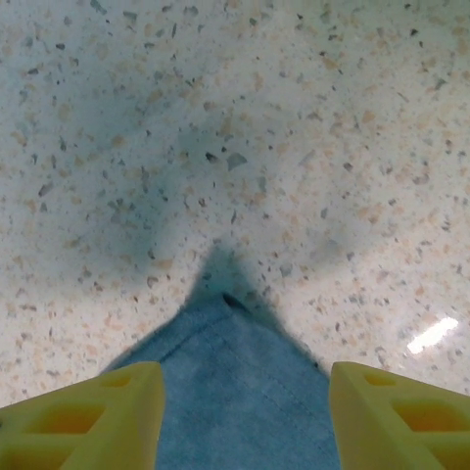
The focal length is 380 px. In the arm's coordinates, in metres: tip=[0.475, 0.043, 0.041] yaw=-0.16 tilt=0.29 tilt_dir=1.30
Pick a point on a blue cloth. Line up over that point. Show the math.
Blue cloth: at (246, 406)
Where the gripper would land: (243, 337)
Error right in the picture ≈ 0.000 m
Error up in the picture ≈ -0.025 m
Picture right, in the arm's axes = (cos(yaw), sin(yaw)) = (cos(-0.16), sin(-0.16)) = (0.987, -0.159)
Picture up, in the arm's axes = (-sin(yaw), cos(yaw)) = (0.159, 0.987)
Move = error right × picture right + error up × picture up = 0.000 × (0.987, -0.159) + (-0.025) × (0.159, 0.987) = (-0.004, -0.025) m
Target = tip + move = (0.475, 0.043) + (-0.004, -0.025) = (0.471, 0.018) m
Length of the move = √((-0.004)² + (-0.025)²) = 0.025 m
Lined up already (within 0.02 m)? 0.025 ≥ 0.02, so no
